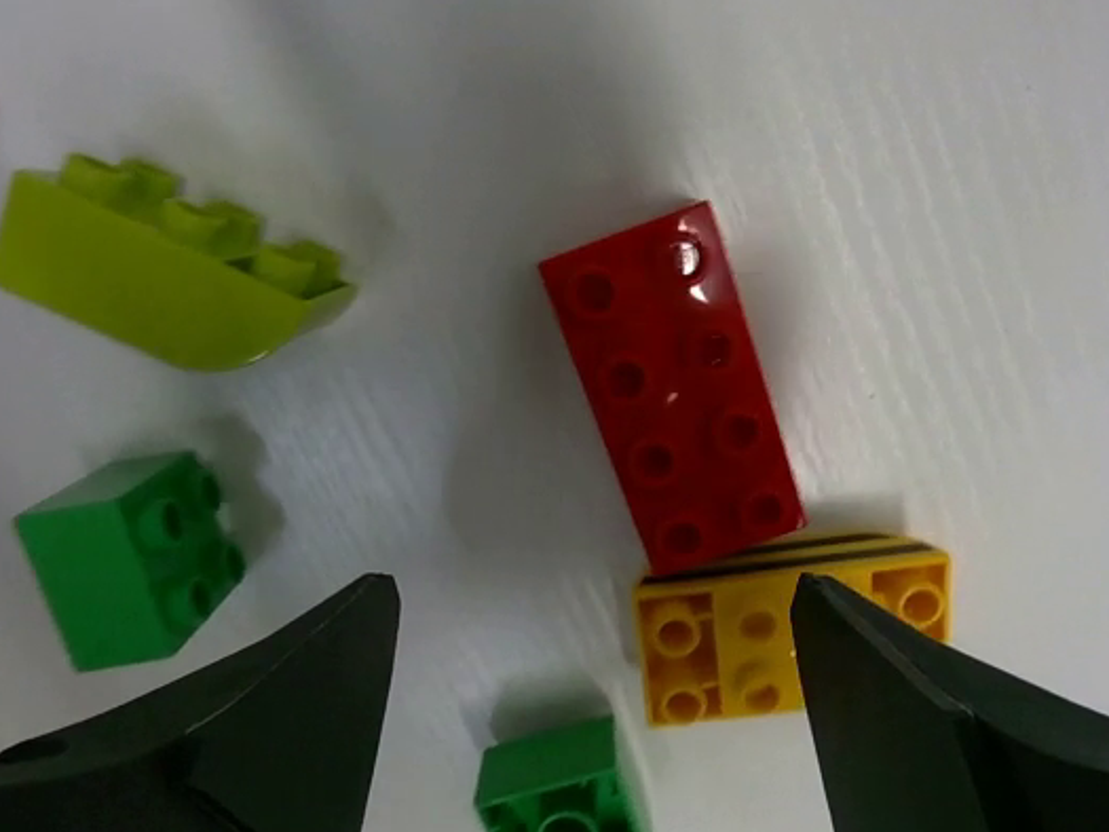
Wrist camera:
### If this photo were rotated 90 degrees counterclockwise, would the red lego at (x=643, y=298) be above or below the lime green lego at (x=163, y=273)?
Above.

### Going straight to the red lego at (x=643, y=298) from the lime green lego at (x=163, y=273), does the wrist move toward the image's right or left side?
Right.

